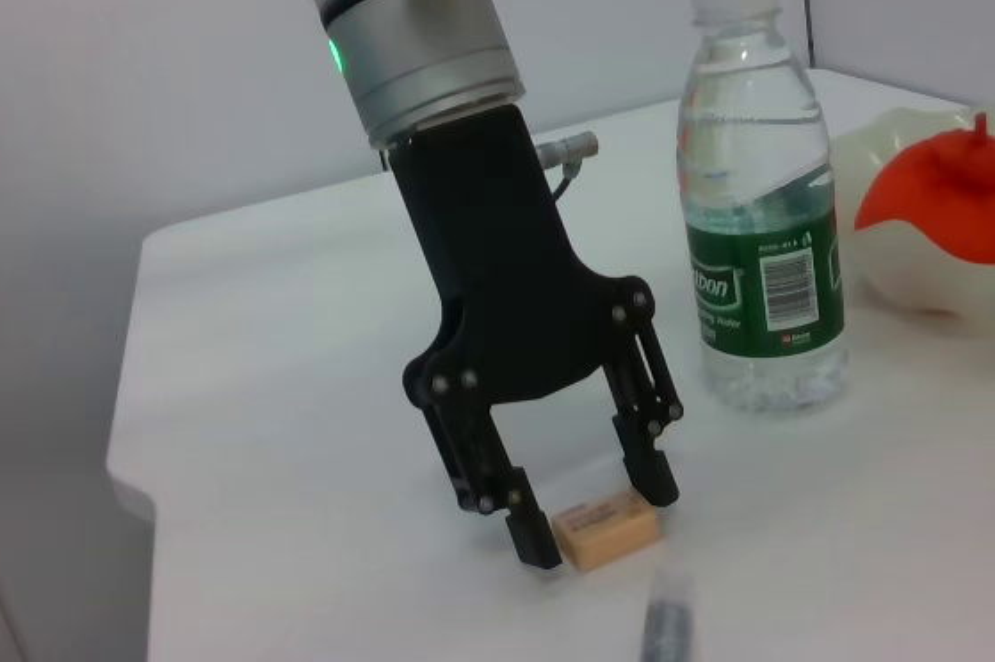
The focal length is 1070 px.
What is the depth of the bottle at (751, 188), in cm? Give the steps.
True size ~ 5.9 cm
Endpoints: (680, 197), (833, 178)
Apparent size = sqrt((833 - 680)**2 + (197 - 178)**2) = 154 px
Depth = focal length * true size / apparent size = 1070 * 5.9 / 154 = 41.0 cm
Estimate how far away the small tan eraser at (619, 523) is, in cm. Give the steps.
True size ~ 3.5 cm
Endpoints: (561, 547), (655, 509)
Apparent size = sqrt((655 - 561)**2 + (547 - 509)**2) = 101 px
Depth = focal length * true size / apparent size = 1070 * 3.5 / 101 = 37.1 cm
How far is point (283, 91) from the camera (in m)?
0.878
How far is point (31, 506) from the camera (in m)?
0.918
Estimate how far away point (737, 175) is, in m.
0.404
